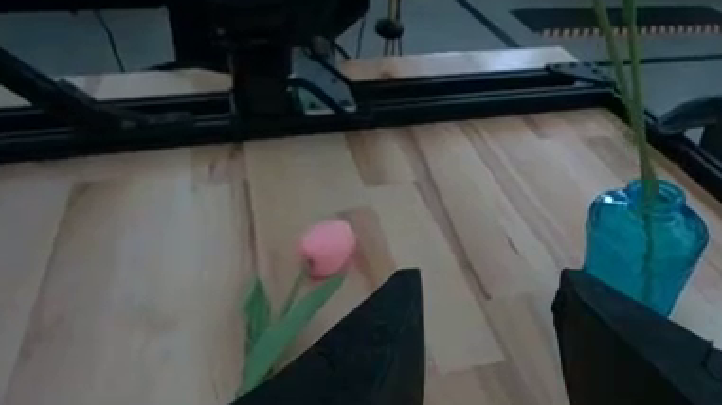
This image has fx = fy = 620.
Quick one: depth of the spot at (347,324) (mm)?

approximately 80 mm

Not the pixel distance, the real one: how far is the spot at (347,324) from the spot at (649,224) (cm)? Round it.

approximately 30 cm

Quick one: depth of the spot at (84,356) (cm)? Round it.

approximately 37 cm

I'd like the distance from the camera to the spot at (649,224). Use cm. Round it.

approximately 33 cm

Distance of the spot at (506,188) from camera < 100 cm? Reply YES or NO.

YES

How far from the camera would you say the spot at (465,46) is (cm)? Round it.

approximately 306 cm

